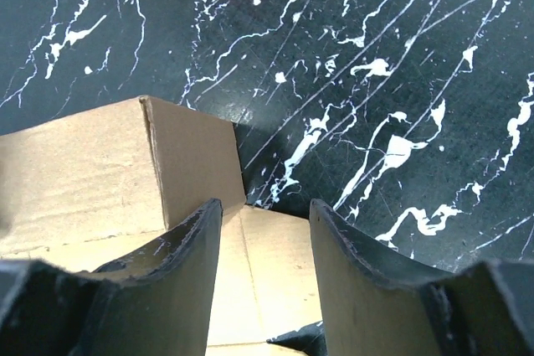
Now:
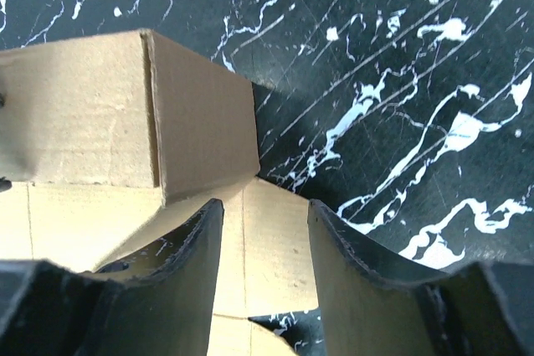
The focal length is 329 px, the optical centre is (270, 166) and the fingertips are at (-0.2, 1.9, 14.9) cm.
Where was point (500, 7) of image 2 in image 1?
[413, 47]
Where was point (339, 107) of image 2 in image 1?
[293, 139]
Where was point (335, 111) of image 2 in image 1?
[290, 143]
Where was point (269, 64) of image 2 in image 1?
[229, 107]
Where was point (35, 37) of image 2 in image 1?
[10, 97]
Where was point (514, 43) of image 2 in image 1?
[427, 76]
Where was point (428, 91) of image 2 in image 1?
[366, 120]
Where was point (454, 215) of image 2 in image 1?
[400, 223]
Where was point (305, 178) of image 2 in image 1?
[271, 204]
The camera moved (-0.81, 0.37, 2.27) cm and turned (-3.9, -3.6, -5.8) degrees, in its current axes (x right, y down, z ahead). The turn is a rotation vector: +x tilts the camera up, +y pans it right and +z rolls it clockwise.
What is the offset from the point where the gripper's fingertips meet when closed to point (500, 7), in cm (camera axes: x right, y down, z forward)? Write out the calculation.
Same point in image 1: (413, 47)
Lens distortion: small
With the camera's turn undone = (413, 47) rotated by (3.9, 3.6, 5.8) degrees = (456, 34)
Disparity in x = 456 - 500 = -44 px
Pixels from centre = 456 - 270 = 186 px
Depth = (focal length × move right - pixels from centre × move ahead) / disparity = (329 × (-0.81) - 186 × 2.27) / (-44) = (-266.49 - 422.22) / (-44) = -688.71 / (-44) = 15.7 cm
Right of the camera ≈ 11.2 cm
Down from the camera ≈ -7.6 cm
Offset = (right, down, depth) - fingertips = (11.2, -7.6, 15.7) - (-0.2, 1.9, 14.9) = (11.4, -9.5, 0.8) cm
Between the fingers? no
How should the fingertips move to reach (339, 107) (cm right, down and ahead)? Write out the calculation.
Same point in image 1: (293, 139)
Lens distortion: small
With the camera's turn undone = (293, 139) rotated by (3.9, 3.6, 5.8) degrees = (318, 120)
Disparity in x = 318 - 339 = -21 px
Pixels from centre = 318 - 270 = 48 px
Depth = (focal length × move right - pixels from centre × move ahead) / disparity = (329 × (-0.81) - 48 × 2.27) / (-21) = (-266.49 - 108.96) / (-21) = -375.45 / (-21) = 17.9 cm
Right of the camera = (x - centre x) × depth / focal length = (339 - 270) × 17.9 / 329 = 3.8 cm
Down from the camera = (y - centre y) × depth / focal length = (107 - 166) × 17.9 / 329 = -3.2 cm
Offset = (right, down, depth) - fingertips = (3.8, -3.2, 17.9) - (-0.2, 1.9, 14.9) = (4.0, -5.1, 3.0) cm
Between the fingers? no
